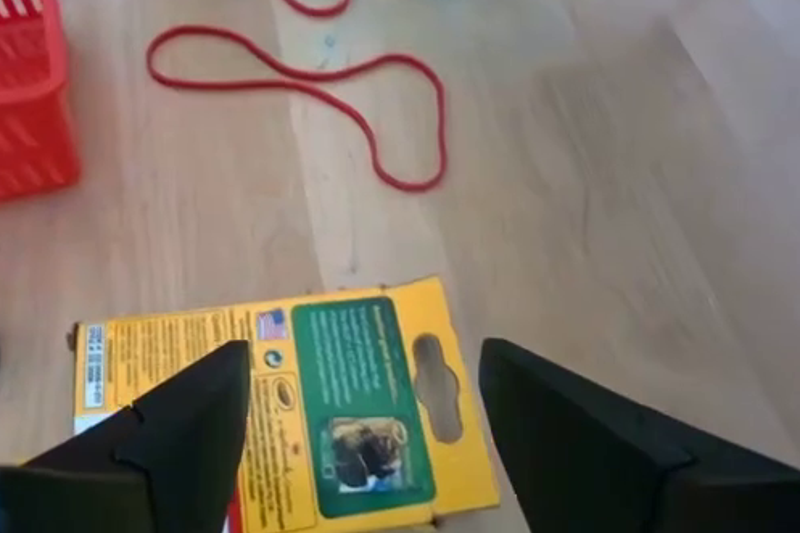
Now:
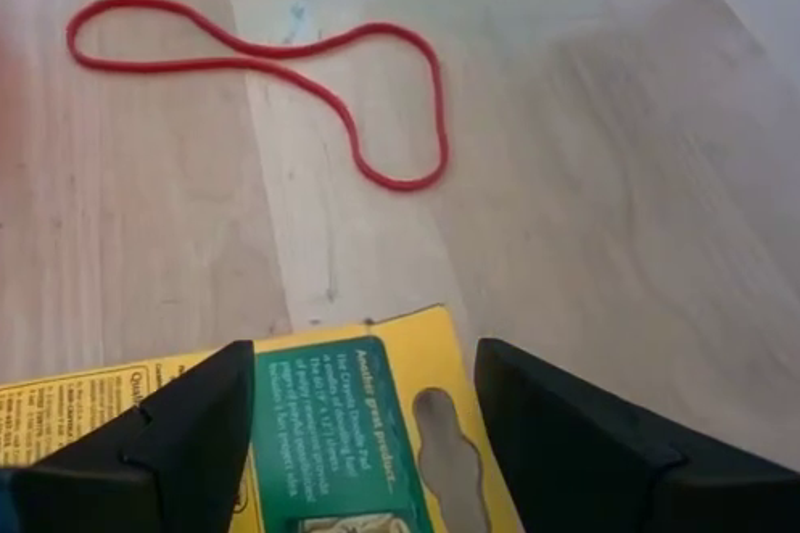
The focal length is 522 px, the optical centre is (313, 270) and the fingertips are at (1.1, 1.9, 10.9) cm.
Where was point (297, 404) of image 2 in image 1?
[330, 341]
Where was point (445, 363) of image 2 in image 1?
[437, 316]
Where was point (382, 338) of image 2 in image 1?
[392, 298]
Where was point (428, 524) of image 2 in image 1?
[419, 425]
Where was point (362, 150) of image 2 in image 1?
[380, 158]
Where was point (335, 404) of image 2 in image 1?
[357, 343]
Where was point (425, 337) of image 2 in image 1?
[423, 299]
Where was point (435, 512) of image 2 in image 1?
[424, 417]
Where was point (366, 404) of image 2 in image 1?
[378, 344]
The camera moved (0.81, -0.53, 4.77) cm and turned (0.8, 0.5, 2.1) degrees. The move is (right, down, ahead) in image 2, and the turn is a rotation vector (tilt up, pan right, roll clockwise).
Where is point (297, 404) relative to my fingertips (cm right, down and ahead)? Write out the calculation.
In image 1: (330, 341)
Lens distortion: small
With the camera's turn undone = (330, 341) rotated by (-0.8, -0.5, -2.1) degrees = (328, 348)
Disparity in y = 348 - 404 = -56 px
Pixels from centre = 348 - 270 = 78 px
Depth = (focal length * move down - pixels from centre * move ahead) / disparity = (522 * (-0.53) - 78 * 4.77) / (-56) = (-276.66 - 372.06) / (-56) = -648.72 / (-56) = 11.6 cm
Right of the camera = (x - centre x) * depth / focal length = (297 - 313) * 11.6 / 522 = -0.4 cm
Down from the camera = (y - centre y) * depth / focal length = (404 - 270) * 11.6 / 522 = 3.0 cm
Offset = (right, down, depth) - fingertips = (-0.4, 3.0, 11.6) - (1.1, 1.9, 10.9) = (-1.5, 1.1, 0.7) cm
Between the fingers? maybe
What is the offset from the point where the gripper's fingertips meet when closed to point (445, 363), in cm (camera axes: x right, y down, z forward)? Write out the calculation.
In image 1: (437, 316)
Lens distortion: small
With the camera's turn undone = (437, 316) rotated by (-0.8, -0.5, -2.1) degrees = (434, 319)
Disparity in y = 319 - 363 = -44 px
Pixels from centre = 319 - 270 = 49 px
Depth = (focal length * move down - pixels from centre * move ahead) / disparity = (522 * (-0.53) - 49 * 4.77) / (-44) = (-276.66 - 233.73) / (-44) = -510.39 / (-44) = 11.6 cm
Right of the camera = (x - centre x) * depth / focal length = (445 - 313) * 11.6 / 522 = 2.9 cm
Down from the camera = (y - centre y) * depth / focal length = (363 - 270) * 11.6 / 522 = 2.1 cm
Offset = (right, down, depth) - fingertips = (2.9, 2.1, 11.6) - (1.1, 1.9, 10.9) = (1.8, 0.2, 0.7) cm
Between the fingers? maybe
